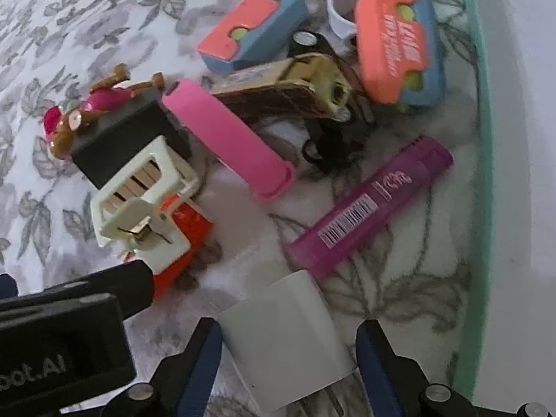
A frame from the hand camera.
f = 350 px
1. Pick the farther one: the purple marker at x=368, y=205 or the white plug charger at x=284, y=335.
the purple marker
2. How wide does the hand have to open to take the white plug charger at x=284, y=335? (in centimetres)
approx. 4.0 centimetres
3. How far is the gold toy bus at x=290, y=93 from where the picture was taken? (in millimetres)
approx. 119 millimetres
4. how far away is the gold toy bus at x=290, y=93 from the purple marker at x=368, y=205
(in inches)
approx. 2.2 inches
